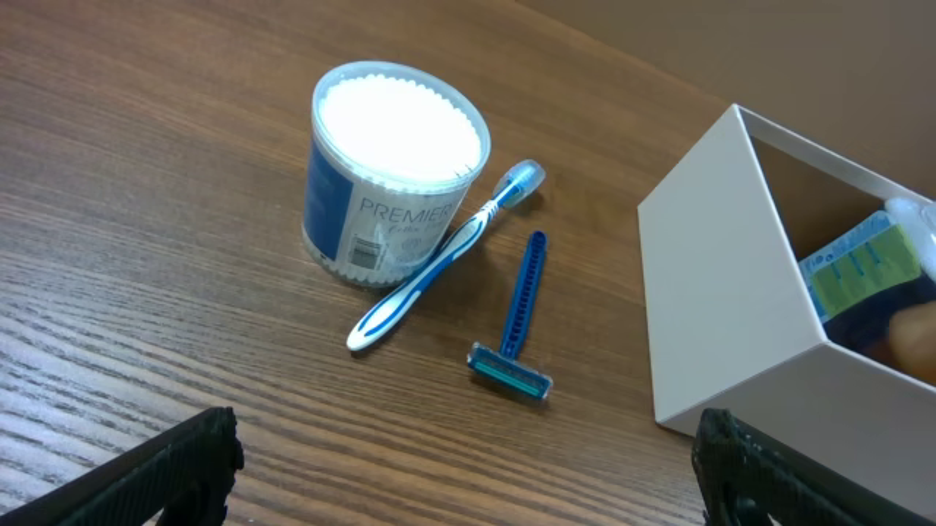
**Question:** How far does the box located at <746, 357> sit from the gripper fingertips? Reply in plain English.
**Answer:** 18.0 centimeters, roughly.

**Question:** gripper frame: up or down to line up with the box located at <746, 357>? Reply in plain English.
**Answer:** It's down.

